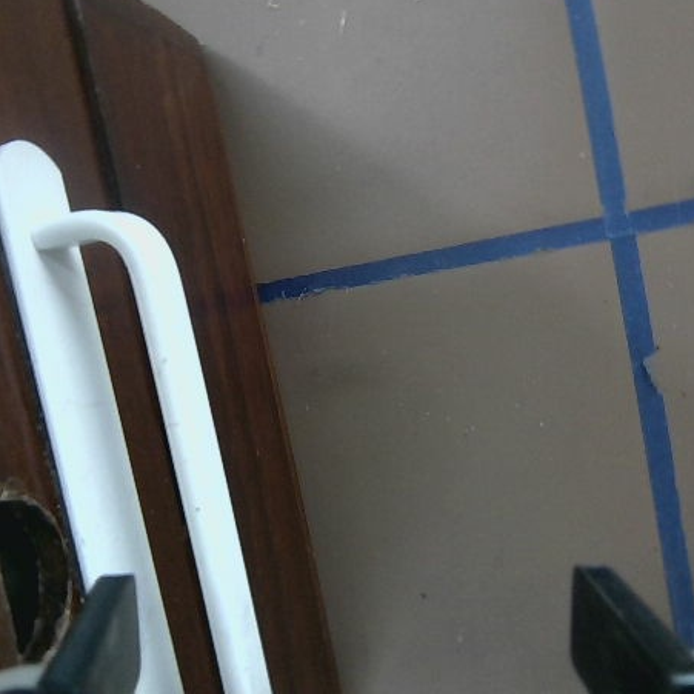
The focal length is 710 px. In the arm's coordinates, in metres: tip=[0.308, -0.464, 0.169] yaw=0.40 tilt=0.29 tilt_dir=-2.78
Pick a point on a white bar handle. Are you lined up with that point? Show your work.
White bar handle: at (19, 163)
Going straight down, the gripper lands at: (431, 423)
Offset right in the picture ≈ -0.083 m
Offset up in the picture ≈ 0.099 m
Picture right, in the arm's axes = (cos(yaw), sin(yaw)) = (cos(0.40), sin(0.40)) = (0.921, 0.389)
Picture up, in the arm's axes = (-sin(yaw), cos(yaw)) = (-0.389, 0.921)
Move = offset right × picture right + offset up × picture up = -0.083 × (0.921, 0.389) + 0.099 × (-0.389, 0.921) = (-0.115, 0.059) m
New position = tip + move = (0.308, -0.464) + (-0.115, 0.059) = (0.193, -0.405) m
Length of the move = √((-0.115)² + 0.059²) = 0.129 m
Lined up (within 0.02 m)? 0.129 ≥ 0.02, so no
